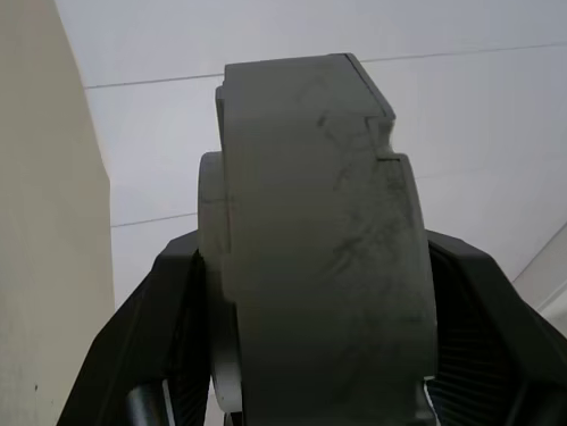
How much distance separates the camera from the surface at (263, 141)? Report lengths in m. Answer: The depth is 0.081 metres.
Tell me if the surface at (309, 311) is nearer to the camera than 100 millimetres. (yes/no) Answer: Yes
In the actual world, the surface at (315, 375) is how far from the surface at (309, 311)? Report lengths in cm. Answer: About 0.9 centimetres.
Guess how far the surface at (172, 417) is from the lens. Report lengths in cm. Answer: Its depth is about 6.4 centimetres.
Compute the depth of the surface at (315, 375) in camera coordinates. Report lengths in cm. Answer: It's 6.7 centimetres away.
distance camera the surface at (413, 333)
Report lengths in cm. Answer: Roughly 7.0 centimetres from the viewpoint.
